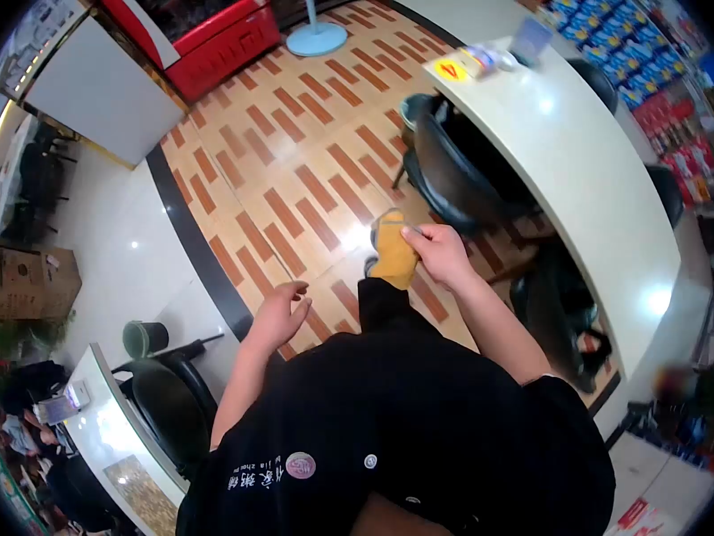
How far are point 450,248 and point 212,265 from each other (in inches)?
85.57

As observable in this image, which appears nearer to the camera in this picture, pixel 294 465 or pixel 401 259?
pixel 294 465

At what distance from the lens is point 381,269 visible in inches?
16.21

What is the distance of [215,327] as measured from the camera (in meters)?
1.350

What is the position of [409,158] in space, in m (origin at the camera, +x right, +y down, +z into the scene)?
(0.197, -0.414, 0.970)

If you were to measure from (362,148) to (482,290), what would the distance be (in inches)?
48.98

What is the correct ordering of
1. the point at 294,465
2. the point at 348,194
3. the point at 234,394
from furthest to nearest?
the point at 348,194
the point at 234,394
the point at 294,465

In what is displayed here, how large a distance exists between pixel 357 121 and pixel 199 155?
3.341 ft

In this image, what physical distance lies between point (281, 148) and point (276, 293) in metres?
1.231

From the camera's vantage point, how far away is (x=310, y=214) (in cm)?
134.8

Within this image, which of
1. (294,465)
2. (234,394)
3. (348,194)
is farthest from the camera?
(348,194)

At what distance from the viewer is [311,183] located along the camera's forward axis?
1.358 m

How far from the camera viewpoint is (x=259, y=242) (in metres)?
1.370

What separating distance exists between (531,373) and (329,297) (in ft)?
3.587

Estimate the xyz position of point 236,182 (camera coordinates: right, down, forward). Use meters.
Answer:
(-0.691, -0.492, 1.422)

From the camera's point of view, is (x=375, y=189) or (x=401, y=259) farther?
(x=375, y=189)

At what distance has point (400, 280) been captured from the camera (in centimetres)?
42.0

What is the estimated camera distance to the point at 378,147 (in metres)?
1.372

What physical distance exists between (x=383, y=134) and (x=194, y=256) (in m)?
2.015

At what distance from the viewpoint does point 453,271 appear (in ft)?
1.147

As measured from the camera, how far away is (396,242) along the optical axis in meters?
0.385

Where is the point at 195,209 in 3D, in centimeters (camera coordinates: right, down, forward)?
(-95.9, -35.1, 140.6)

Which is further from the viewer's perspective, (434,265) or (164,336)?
(164,336)
